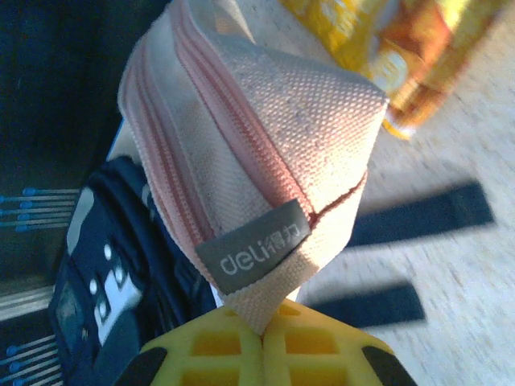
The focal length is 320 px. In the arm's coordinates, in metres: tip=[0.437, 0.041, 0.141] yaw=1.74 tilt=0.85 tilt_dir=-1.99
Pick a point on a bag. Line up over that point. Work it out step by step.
Bag: pixel (254, 137)
Where the gripper would land: (412, 248)
Offset right in the image ≈ 0.015 m (measured parallel to the ground, though from here the point appears left of the landing spot)
Offset up in the image ≈ 0.048 m
Image right, in the arm's axes = (cos(yaw), sin(yaw)) = (cos(1.74), sin(1.74)) = (-0.168, 0.986)
Image up, in the arm's axes = (-sin(yaw), cos(yaw)) = (-0.986, -0.168)
Move = offset right × image right + offset up × image up = 0.015 × (-0.168, 0.986) + 0.048 × (-0.986, -0.168) = (-0.050, 0.007) m
New position = tip + move = (0.437, 0.041) + (-0.050, 0.007) = (0.387, 0.048) m
Length of the move = √((-0.050)² + 0.007²) = 0.050 m
Already lined up (within 0.02 m)? 0.050 ≥ 0.02, so no
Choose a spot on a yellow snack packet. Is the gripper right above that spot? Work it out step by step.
Yellow snack packet: pixel (412, 46)
Where the gripper would land: (412, 248)
Offset right in the image ≈ 0.009 m
Offset up in the image ≈ 0.107 m
Image right, in the arm's axes = (cos(yaw), sin(yaw)) = (cos(1.74), sin(1.74)) = (-0.168, 0.986)
Image up, in the arm's axes = (-sin(yaw), cos(yaw)) = (-0.986, -0.168)
Move = offset right × image right + offset up × image up = 0.009 × (-0.168, 0.986) + 0.107 × (-0.986, -0.168) = (-0.107, -0.009) m
New position = tip + move = (0.437, 0.041) + (-0.107, -0.009) = (0.330, 0.032) m
Length of the move = √((-0.107)² + (-0.009)²) = 0.107 m
Lined up (within 0.02 m)? 0.107 ≥ 0.02, so no
